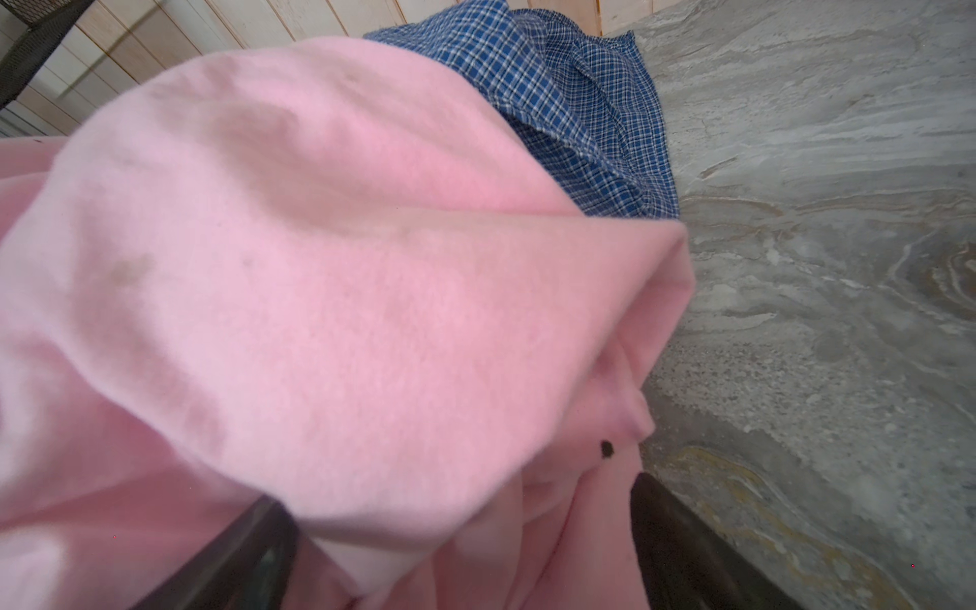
Question: what's the side-to-side gap from the fingers to the large pink cloth seen at (320, 308)
Report lengths in cm.
Answer: left: 2.8 centimetres

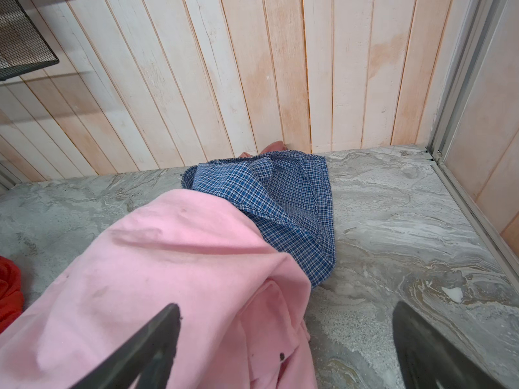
Question: what's the side-to-side gap from the fingers to the cloth seen at (74, 324)
Report lengths in cm.
Answer: left: 12.4 centimetres

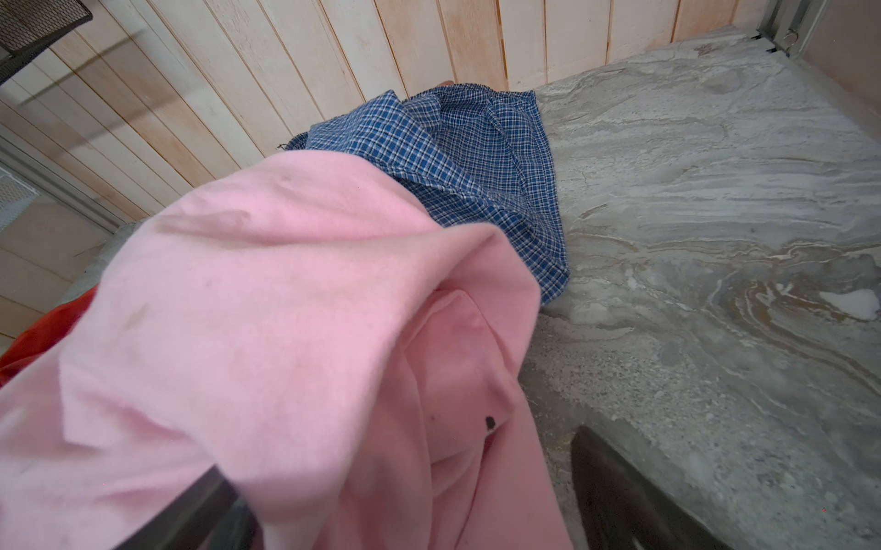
Question: what's the side-to-side gap from the fingers to the cloth seen at (460, 142)
Report lengths in cm.
Answer: right: 4.6 centimetres

